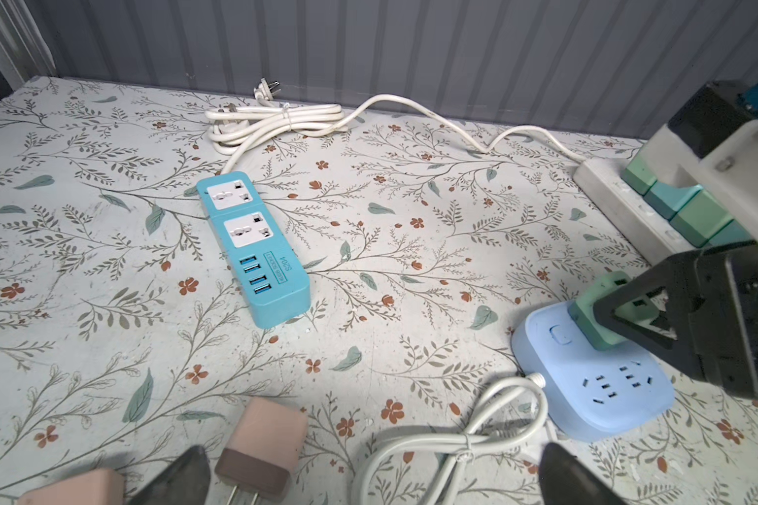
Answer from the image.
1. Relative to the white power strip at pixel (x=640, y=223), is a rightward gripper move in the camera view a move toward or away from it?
Toward
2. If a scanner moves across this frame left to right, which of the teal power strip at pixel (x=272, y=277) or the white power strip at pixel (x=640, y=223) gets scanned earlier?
The teal power strip
